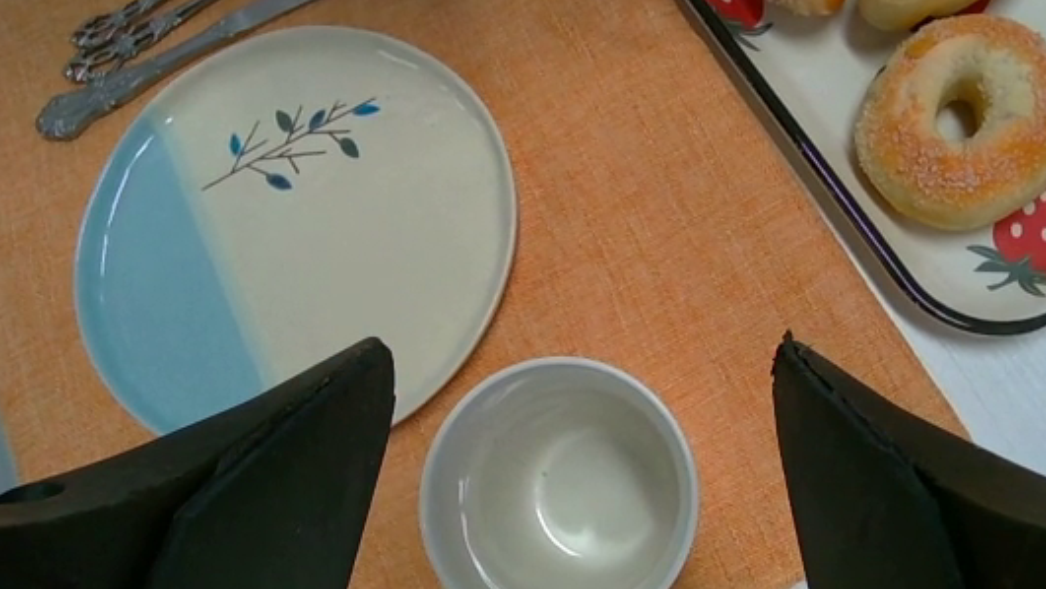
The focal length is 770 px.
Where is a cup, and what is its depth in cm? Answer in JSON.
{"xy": [560, 477], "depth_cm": 31.3}
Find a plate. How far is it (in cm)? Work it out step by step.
Pixel: (306, 201)
Edges: (80, 238), (515, 215)
Apparent span = √((515 − 80)² + (238 − 215)²) = 436 px
Actual span ≈ 20.8 cm
Depth = focal length × actual span / apparent span = 770 × 20.8 / 436 = 36.7 cm
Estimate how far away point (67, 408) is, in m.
0.34
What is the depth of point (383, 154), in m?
0.36
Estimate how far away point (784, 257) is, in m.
0.33
